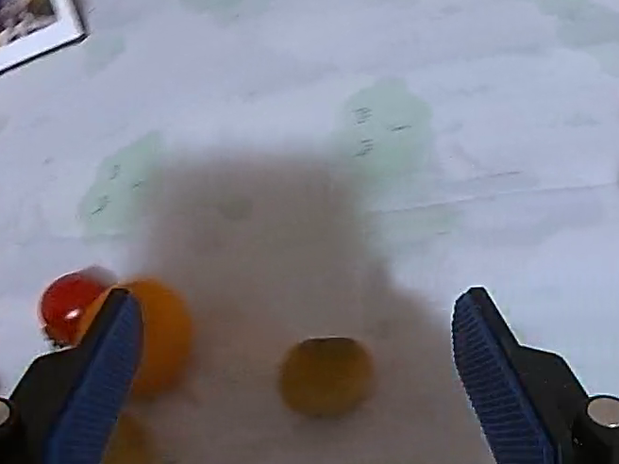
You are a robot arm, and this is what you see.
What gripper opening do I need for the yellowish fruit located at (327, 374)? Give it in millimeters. 27 millimetres.
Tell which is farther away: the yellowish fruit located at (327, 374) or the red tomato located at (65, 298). The red tomato.
